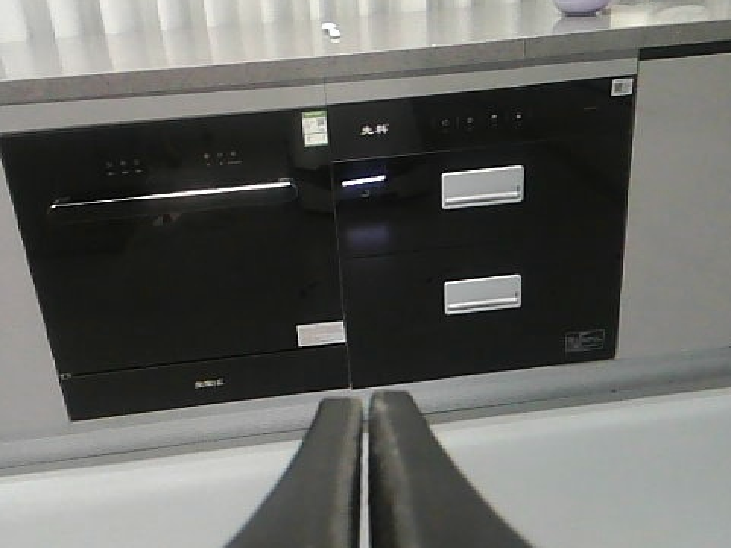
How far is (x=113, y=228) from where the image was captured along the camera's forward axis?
141.4cm

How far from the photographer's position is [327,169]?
56.25 inches

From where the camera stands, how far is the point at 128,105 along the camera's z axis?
4.373 feet

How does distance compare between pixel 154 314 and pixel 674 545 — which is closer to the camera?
pixel 674 545

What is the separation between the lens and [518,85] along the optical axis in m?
1.40

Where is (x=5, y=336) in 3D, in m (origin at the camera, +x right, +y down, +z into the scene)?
(-0.702, 0.121, 1.481)

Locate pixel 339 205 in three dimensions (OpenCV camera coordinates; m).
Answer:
(-0.051, -0.132, 1.462)

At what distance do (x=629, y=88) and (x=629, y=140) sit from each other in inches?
4.00

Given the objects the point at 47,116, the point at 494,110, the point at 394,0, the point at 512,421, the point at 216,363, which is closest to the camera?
the point at 47,116

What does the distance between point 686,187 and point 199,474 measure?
3.783ft

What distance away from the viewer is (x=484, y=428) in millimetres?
1666

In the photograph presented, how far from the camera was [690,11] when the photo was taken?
1524 millimetres

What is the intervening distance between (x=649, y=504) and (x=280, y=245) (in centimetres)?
84.4

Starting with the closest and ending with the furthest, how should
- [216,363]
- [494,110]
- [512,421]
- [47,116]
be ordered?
[47,116] < [494,110] < [216,363] < [512,421]

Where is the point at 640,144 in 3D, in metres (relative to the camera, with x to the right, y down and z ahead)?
(0.535, -0.252, 1.479)

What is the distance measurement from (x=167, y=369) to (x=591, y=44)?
3.413 ft

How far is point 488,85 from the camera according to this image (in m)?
1.40

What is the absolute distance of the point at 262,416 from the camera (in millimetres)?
1660

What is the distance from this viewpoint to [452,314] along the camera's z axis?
159.7cm

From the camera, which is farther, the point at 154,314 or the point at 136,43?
the point at 136,43

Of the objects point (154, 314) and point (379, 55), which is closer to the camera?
point (379, 55)

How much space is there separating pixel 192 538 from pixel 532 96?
1039 millimetres

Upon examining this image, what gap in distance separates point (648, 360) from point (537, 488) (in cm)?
43.9
